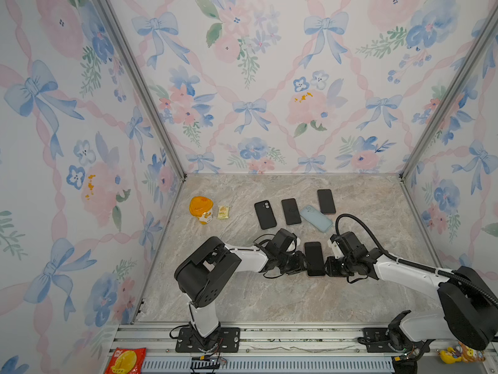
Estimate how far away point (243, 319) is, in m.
0.802
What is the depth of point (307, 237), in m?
1.006
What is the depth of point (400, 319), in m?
0.671
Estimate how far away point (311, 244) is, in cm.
97.3
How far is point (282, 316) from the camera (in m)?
0.809
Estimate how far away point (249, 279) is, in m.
0.888
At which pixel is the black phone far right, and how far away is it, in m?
(327, 206), 1.097 m
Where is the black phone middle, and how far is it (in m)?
(292, 214), 1.070 m
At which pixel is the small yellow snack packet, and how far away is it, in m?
(223, 211), 1.069 m
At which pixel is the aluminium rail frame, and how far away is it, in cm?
(338, 348), 74.8 cm
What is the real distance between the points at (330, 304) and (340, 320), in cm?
5.8
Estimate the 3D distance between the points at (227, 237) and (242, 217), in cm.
12.2
